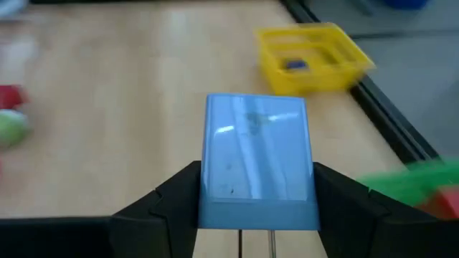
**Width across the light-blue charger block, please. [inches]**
1.7 inches

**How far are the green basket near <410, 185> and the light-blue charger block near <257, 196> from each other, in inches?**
9.1 inches

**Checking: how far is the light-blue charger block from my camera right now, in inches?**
3.2 inches

